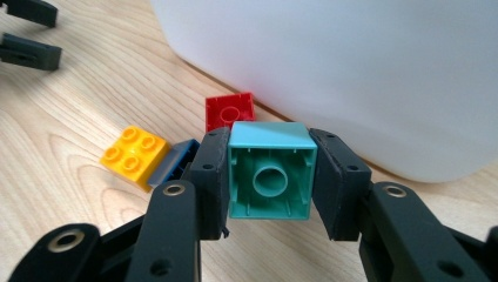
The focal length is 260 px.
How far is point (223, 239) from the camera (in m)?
0.144
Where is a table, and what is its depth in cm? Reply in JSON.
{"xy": [71, 106], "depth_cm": 21.3}
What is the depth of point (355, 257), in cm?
13.3
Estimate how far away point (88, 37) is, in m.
0.268
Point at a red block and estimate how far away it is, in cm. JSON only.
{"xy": [229, 109], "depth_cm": 16.8}
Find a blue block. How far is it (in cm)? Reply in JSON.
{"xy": [175, 162], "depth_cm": 14.0}
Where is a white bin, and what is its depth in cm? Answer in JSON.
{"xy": [352, 71], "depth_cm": 11.0}
